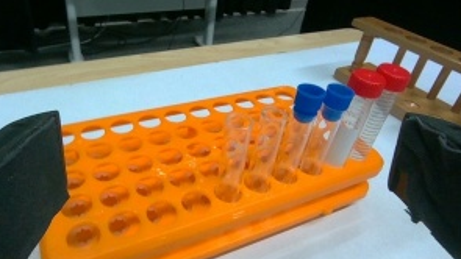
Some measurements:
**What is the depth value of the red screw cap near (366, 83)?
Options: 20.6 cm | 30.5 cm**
20.6 cm

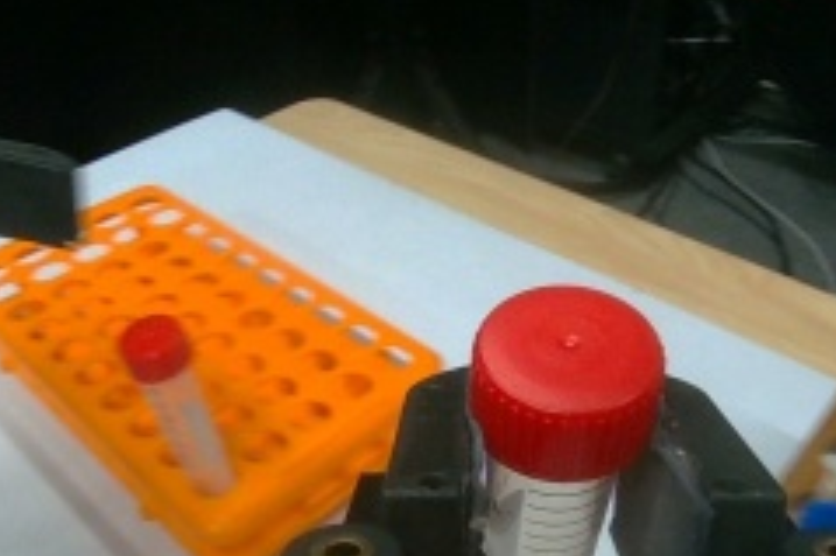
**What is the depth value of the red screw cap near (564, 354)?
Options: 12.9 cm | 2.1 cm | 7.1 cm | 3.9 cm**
7.1 cm

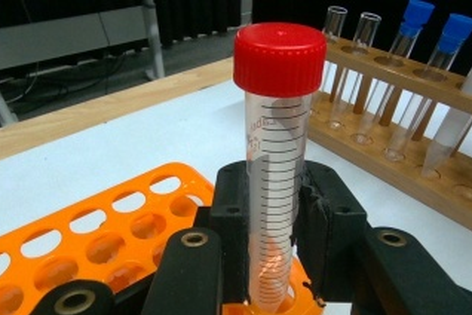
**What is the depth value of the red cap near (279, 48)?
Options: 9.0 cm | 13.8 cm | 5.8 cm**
5.8 cm

